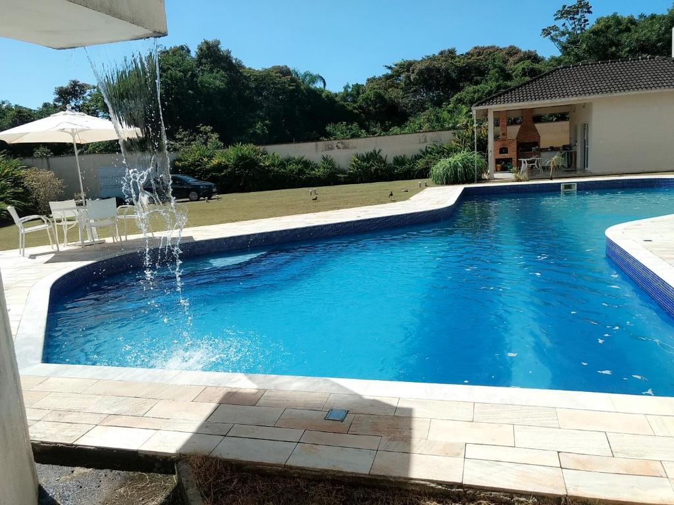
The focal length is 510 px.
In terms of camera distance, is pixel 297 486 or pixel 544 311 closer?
pixel 297 486

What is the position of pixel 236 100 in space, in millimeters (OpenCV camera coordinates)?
(-7899, -11992, 40312)

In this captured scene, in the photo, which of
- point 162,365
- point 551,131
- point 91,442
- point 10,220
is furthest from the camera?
point 551,131

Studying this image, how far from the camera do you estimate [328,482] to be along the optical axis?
2371 mm

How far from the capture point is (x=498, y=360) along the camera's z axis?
4.68 metres

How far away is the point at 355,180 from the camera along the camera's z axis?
2322cm

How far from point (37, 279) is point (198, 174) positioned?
16.7m

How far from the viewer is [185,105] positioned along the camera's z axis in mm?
37438

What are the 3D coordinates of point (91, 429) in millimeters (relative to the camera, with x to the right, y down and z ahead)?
(-1426, 1029, 2971)

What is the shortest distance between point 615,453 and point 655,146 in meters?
17.9

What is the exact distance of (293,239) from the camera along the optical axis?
10008 mm

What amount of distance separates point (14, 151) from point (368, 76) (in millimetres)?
29217

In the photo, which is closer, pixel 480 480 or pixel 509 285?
pixel 480 480

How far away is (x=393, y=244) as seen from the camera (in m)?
9.45

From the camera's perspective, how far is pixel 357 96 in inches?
1729

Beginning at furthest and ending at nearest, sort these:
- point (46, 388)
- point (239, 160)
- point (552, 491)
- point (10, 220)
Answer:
1. point (239, 160)
2. point (10, 220)
3. point (46, 388)
4. point (552, 491)

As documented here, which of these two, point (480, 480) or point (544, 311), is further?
point (544, 311)

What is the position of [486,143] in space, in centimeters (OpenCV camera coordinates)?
(590, -432, 2019)

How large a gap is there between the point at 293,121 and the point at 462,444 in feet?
136

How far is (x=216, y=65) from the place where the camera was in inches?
1641

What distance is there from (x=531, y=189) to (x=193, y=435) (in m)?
14.3

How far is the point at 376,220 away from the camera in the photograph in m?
10.5

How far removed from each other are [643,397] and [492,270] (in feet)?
14.6
